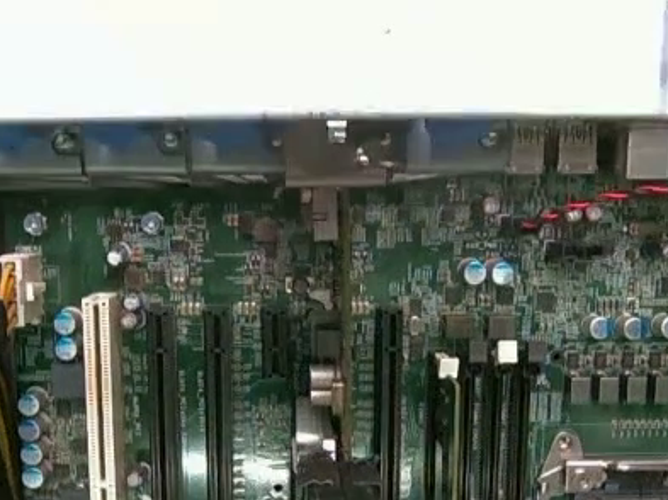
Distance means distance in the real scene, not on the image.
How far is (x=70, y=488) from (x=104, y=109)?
19.7 centimetres

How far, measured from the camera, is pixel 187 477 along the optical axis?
0.24 meters

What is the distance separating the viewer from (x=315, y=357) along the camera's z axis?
9.31 inches

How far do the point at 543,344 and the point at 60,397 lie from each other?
17.1 centimetres

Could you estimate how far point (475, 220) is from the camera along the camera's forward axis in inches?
9.55

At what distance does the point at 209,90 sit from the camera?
3.46 inches

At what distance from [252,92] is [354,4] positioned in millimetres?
17

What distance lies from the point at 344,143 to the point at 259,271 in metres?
0.12

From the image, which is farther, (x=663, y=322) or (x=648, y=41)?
(x=663, y=322)

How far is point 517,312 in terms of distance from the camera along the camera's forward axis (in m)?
0.25

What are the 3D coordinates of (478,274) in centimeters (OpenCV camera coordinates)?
(5.1, 0.9, 23.8)

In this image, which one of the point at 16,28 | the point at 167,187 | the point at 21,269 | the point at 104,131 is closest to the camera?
the point at 16,28

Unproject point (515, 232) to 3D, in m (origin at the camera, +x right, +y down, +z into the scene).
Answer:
(0.065, -0.006, 0.243)

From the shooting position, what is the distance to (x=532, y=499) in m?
0.25

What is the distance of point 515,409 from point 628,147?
9.7 cm

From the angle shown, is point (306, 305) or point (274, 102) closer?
point (274, 102)

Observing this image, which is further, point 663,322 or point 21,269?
point 663,322

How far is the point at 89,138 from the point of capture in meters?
0.12

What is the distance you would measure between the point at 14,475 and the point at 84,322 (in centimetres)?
6.7

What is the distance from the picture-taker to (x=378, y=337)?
23.9 cm

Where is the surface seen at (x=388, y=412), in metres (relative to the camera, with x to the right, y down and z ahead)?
(0.019, 0.058, 0.239)

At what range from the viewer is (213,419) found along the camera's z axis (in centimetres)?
24.0

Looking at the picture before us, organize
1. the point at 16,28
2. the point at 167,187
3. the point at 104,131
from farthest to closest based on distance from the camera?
the point at 167,187
the point at 104,131
the point at 16,28
